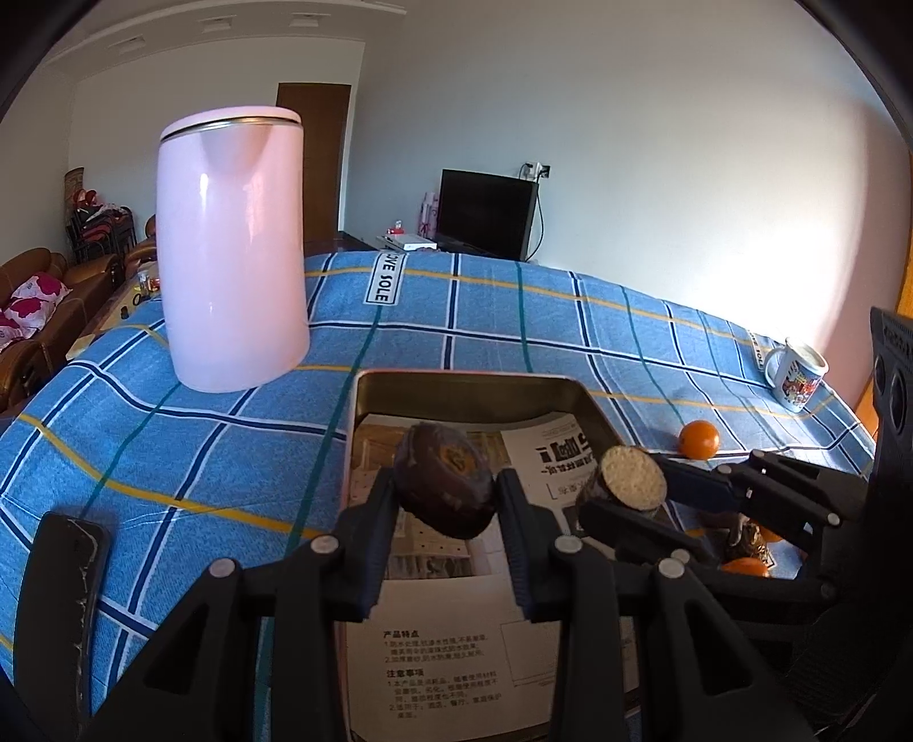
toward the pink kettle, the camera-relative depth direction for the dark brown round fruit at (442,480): farther
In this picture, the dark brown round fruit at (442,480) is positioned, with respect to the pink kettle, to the right.
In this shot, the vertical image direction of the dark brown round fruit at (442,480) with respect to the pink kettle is down.
